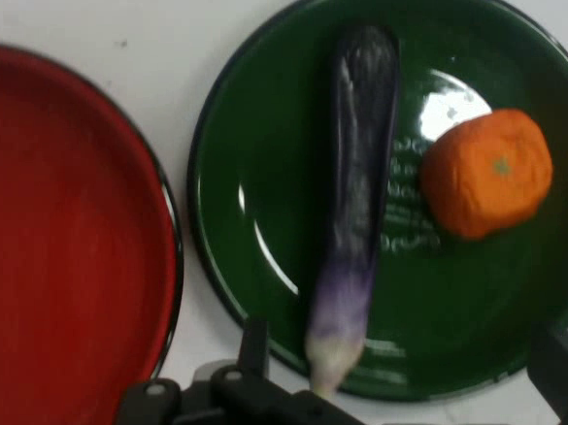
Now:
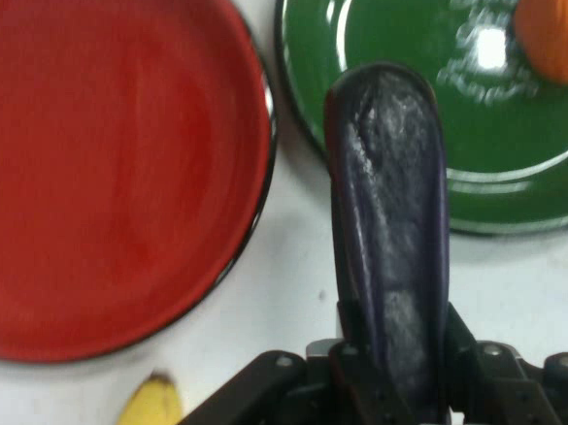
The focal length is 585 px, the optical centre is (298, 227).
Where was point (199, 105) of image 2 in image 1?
[110, 243]
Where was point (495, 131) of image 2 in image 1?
[399, 281]
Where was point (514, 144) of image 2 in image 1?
[416, 294]
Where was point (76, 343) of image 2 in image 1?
out of view
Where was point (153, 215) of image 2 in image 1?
[56, 355]
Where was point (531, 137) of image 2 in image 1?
[432, 288]
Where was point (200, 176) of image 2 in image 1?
[106, 315]
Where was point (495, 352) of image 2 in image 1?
on the gripper
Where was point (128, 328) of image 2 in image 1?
out of view
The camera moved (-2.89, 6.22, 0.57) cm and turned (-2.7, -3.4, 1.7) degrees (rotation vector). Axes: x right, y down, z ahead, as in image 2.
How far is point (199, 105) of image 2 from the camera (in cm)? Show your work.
In image 1: (110, 243)
Lens distortion: small
Corrected for the turn = (110, 243) rotated by (2.7, 3.4, -1.7) degrees = (148, 220)
Parallax in y = 220 - 105 = 115 px
Pixels from centre = 220 - 227 = -7 px
Depth = (focal length * move down - pixels from centre * move ahead) / parallax = (585 * 6.22 - (-7) * 0.57) / 115 = (3638.7 - (-3.99)) / 115 = 3642.69 / 115 = 31.7 cm
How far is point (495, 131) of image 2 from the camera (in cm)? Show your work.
In image 1: (399, 281)
Lens distortion: small
Corrected for the turn = (399, 281) rotated by (2.7, 3.4, -1.7) degrees = (436, 250)
Parallax in y = 250 - 131 = 119 px
Pixels from centre = 250 - 227 = 23 px
Depth = (focal length * move down - pixels from centre * move ahead) / parallax = (585 * 6.22 - 23 * 0.57) / 119 = (3638.7 - 13.11) / 119 = 3625.59 / 119 = 30.5 cm
